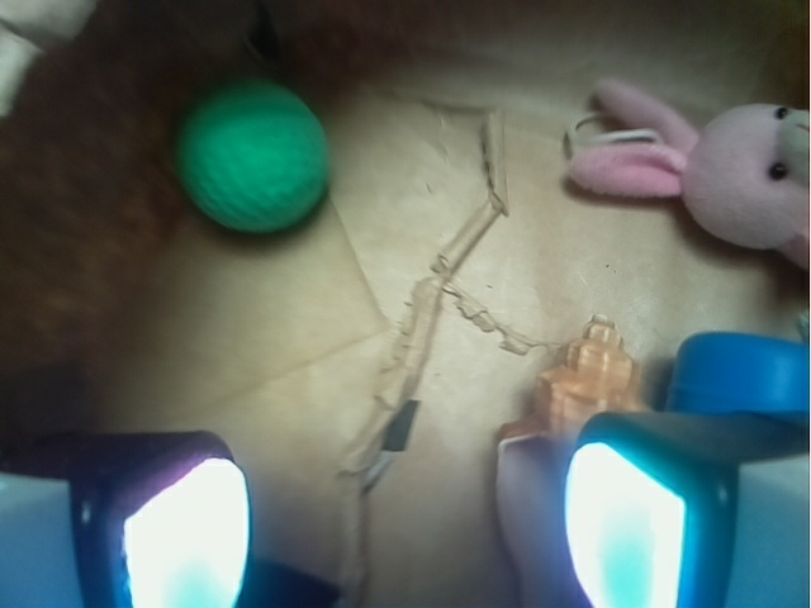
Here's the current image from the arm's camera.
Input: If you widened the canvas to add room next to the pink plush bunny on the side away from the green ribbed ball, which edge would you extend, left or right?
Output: Right.
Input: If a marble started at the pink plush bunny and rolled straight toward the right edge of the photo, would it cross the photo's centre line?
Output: No.
